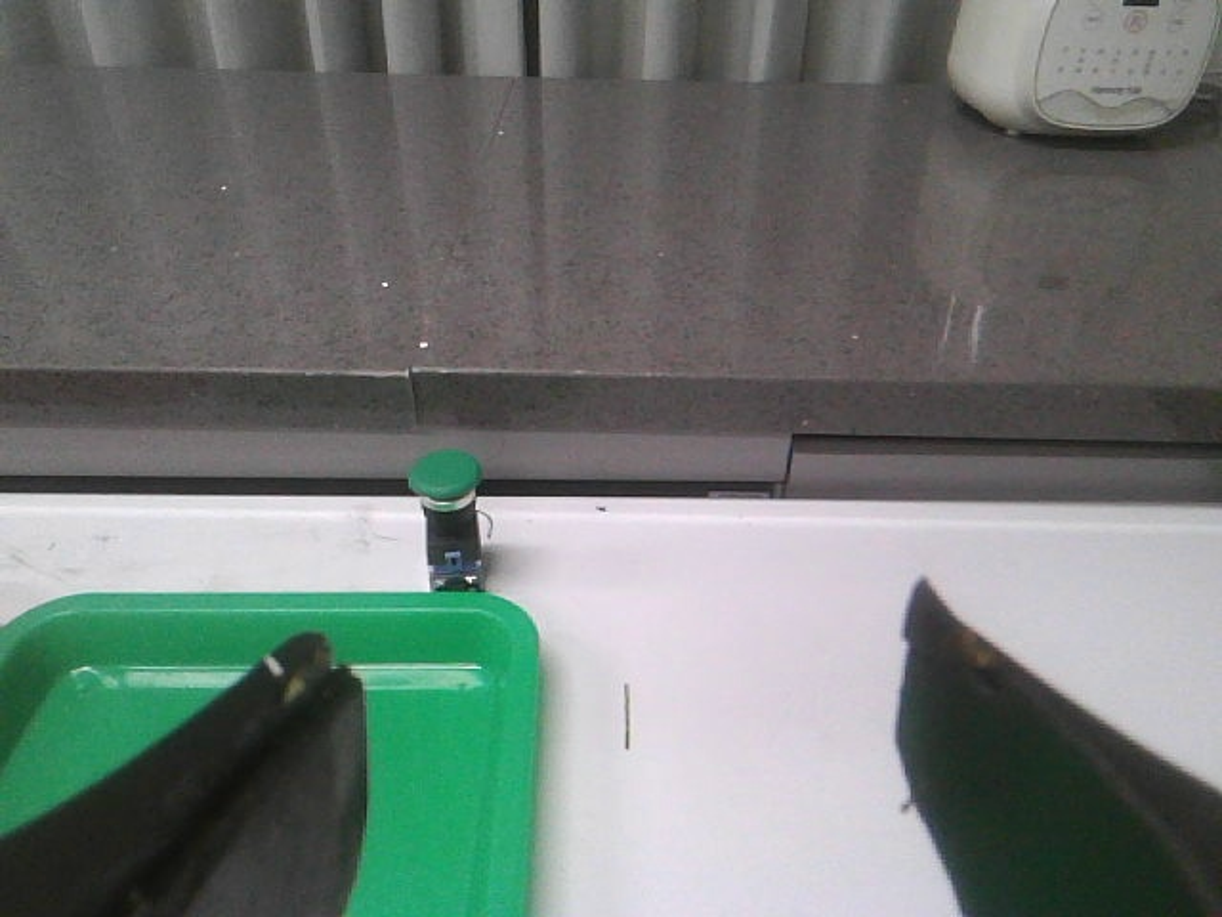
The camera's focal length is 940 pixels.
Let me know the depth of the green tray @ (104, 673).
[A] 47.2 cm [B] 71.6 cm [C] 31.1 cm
A
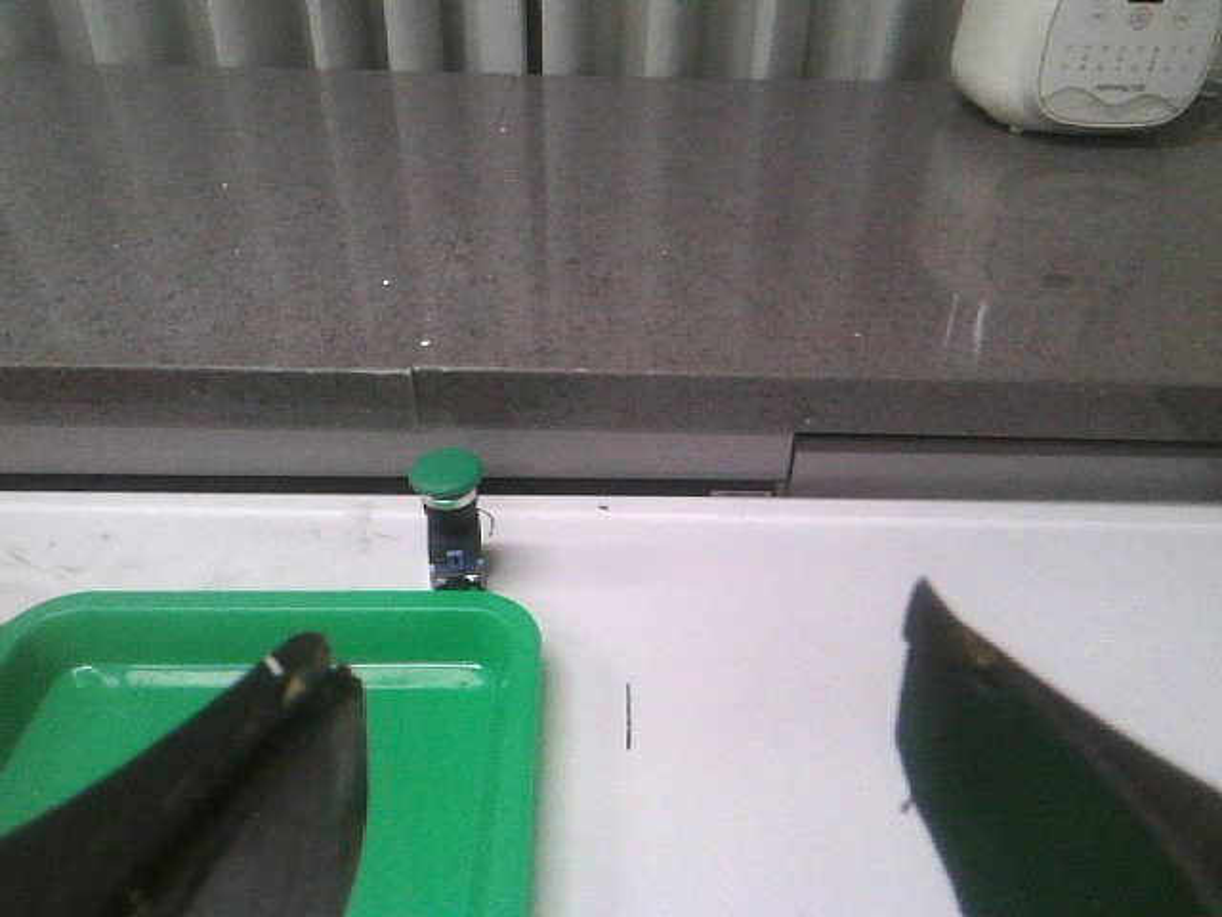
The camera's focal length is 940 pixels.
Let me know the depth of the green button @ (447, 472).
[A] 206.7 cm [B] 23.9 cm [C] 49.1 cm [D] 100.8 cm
C
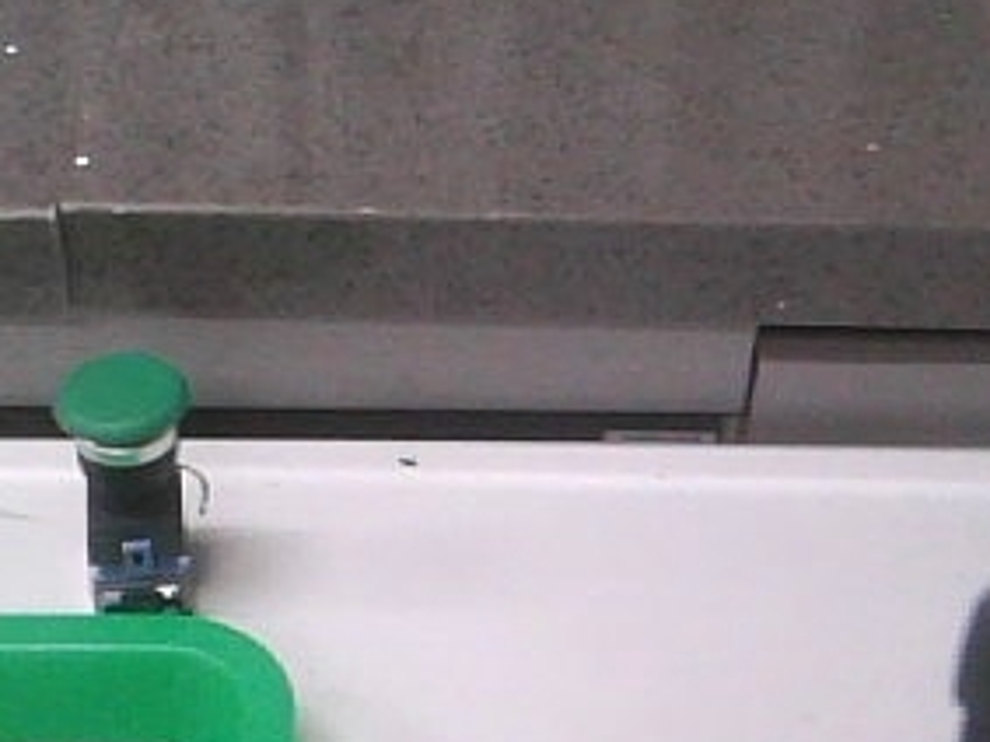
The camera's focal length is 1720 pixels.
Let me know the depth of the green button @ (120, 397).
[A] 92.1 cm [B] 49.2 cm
B
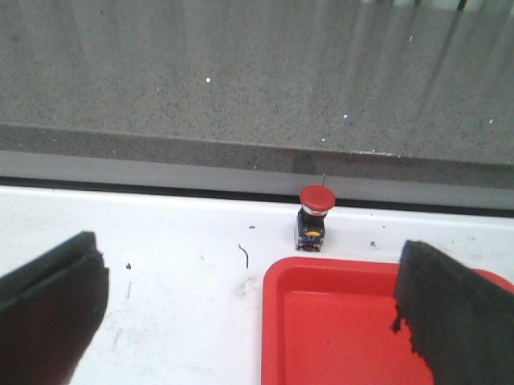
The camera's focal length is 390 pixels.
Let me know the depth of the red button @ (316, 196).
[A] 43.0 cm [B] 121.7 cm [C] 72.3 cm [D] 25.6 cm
A
